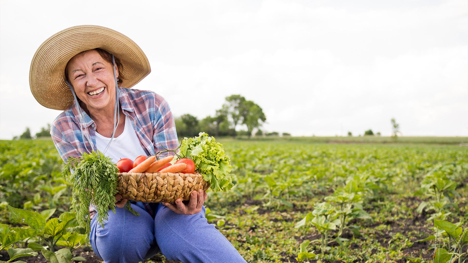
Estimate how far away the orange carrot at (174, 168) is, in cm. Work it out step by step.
Opposite edges: (159, 171), (186, 166)
Real size: about 15.9 cm
Apparent size = sqrt((186 - 159)^2 + (171 - 166)^2) = 27 px
Focal length: about 300 px
Distance from the camera = focal length * real size / apparent size = 300 * 15.9 / 27 = 176.7 cm
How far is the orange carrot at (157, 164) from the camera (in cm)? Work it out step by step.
Opposite edges: (148, 172), (170, 155)
Real size: about 16.0 cm
Apparent size = sqrt((170 - 148)^2 + (172 - 155)^2) = 28 px
Distance from the camera = focal length * real size / apparent size = 300 * 16.0 / 28 = 171.4 cm
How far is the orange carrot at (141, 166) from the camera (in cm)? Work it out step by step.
Opposite edges: (129, 172), (155, 156)
Real size: about 17.0 cm
Apparent size = sqrt((155 - 129)^2 + (172 - 156)^2) = 31 px
Distance from the camera = focal length * real size / apparent size = 300 * 17.0 / 31 = 164.5 cm
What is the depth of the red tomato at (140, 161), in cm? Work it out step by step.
Opposite edges: (133, 166), (147, 156)
Real size: about 10.7 cm
Apparent size = sqrt((147 - 133)^2 + (166 - 156)^2) = 17 px
Distance from the camera = focal length * real size / apparent size = 300 * 10.7 / 17 = 188.8 cm
